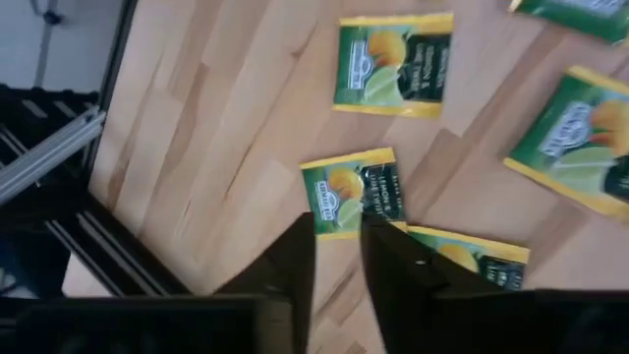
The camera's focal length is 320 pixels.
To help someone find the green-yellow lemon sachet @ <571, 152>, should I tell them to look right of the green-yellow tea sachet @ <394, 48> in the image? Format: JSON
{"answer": "yes"}
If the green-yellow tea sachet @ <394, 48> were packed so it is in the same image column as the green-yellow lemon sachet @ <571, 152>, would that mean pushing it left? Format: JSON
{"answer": "no"}
